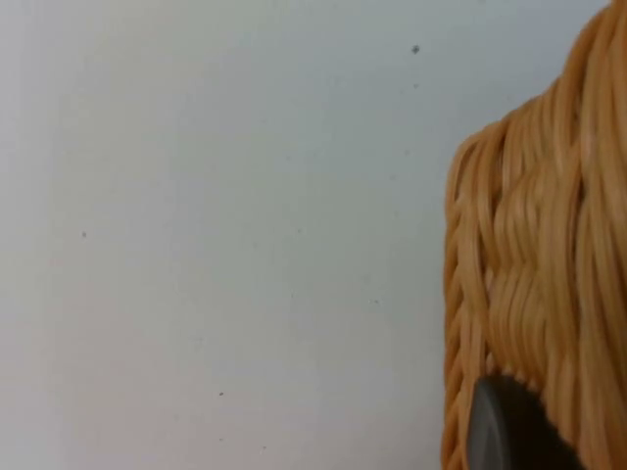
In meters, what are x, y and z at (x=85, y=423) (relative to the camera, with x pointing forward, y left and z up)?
(0.185, 0.071, -0.054)

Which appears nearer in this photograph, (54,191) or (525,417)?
(525,417)

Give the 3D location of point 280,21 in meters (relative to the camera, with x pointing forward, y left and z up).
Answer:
(0.215, 0.013, 0.080)

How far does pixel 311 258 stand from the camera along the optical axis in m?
0.213

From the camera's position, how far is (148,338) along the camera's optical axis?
0.635 feet

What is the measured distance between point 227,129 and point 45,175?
0.196ft

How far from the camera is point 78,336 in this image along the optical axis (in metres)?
0.184

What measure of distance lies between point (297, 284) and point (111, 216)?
66 mm

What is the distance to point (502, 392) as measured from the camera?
0.107 metres

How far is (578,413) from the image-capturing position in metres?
0.090

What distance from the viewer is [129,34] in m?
0.193

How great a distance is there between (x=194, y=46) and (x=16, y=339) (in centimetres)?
10.8

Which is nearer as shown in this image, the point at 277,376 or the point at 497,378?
the point at 497,378

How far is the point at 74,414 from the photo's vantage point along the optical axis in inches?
7.22

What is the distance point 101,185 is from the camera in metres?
0.188

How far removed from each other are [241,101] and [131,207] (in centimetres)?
5.3

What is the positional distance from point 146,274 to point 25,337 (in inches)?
1.52

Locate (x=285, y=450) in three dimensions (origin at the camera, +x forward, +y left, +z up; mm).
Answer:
(212, 11, -72)

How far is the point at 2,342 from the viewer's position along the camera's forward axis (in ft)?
0.575

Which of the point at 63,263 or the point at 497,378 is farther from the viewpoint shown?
the point at 63,263

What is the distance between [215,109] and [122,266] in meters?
0.061
